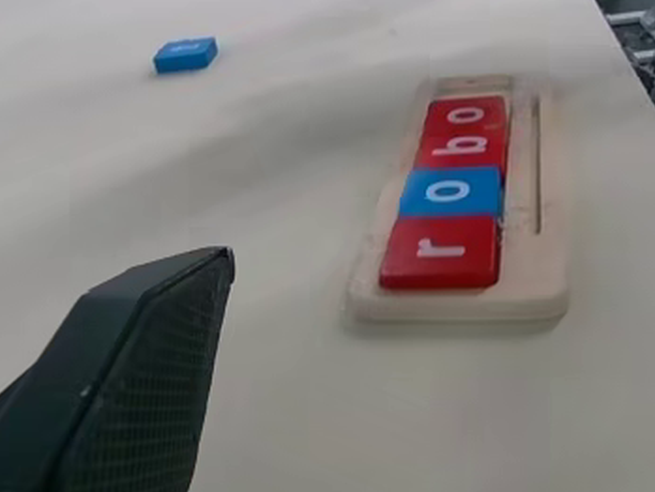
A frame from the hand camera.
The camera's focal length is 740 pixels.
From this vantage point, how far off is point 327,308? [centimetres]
Measured from the camera, point 327,308 is 21.6 cm away.
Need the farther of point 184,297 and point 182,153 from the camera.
Comparing point 184,297 with point 182,153, the object at greater depth is point 182,153.
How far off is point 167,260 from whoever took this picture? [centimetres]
The depth of point 167,260 is 9.8 cm.
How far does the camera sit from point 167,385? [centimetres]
Seen from the camera, point 167,385 lies at a depth of 8.1 cm.
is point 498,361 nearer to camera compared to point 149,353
No.
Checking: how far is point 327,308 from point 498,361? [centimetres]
Between point 327,308 and point 498,361, the distance is 5.6 cm.
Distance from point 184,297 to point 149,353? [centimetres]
Measured point to point, point 149,353 and point 184,297 are 1.3 cm apart.
